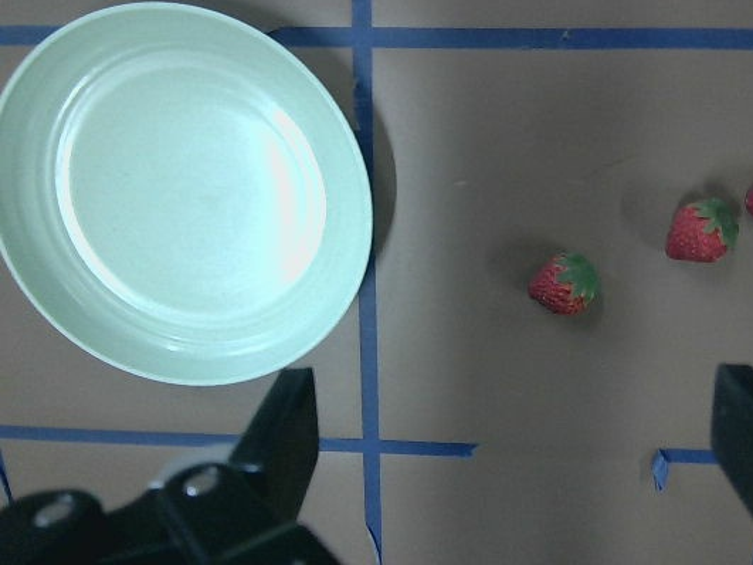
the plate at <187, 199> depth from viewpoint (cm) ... 34.7
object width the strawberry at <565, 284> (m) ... 0.029
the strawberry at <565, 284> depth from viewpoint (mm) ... 328
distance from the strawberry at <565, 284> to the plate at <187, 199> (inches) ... 7.9
